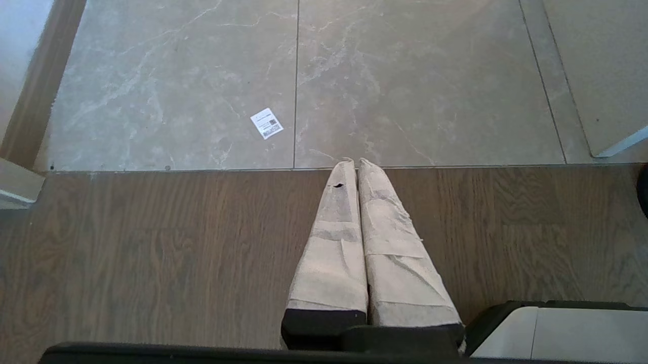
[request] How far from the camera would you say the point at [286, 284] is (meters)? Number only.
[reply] 0.662
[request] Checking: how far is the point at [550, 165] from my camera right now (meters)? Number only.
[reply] 0.740
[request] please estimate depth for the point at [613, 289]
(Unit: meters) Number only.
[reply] 0.649
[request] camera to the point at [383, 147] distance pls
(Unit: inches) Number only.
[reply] 30.1
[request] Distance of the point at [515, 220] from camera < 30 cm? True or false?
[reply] False.
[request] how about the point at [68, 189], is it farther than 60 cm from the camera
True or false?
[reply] True.
